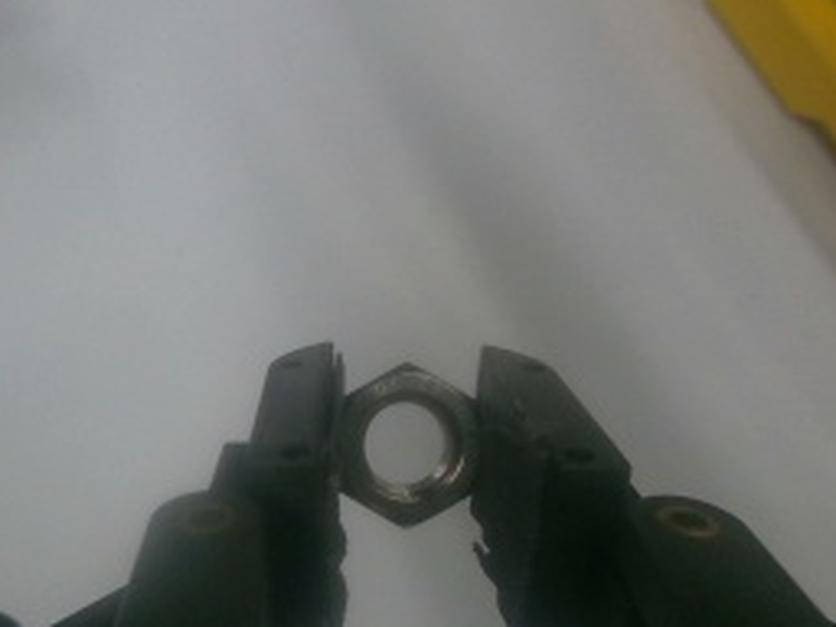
**Question:** The steel hex nut — how wide is it in reality?
**Answer:** ~2 centimetres.

**Question:** Range to the steel hex nut?
**Answer:** ~9 centimetres.

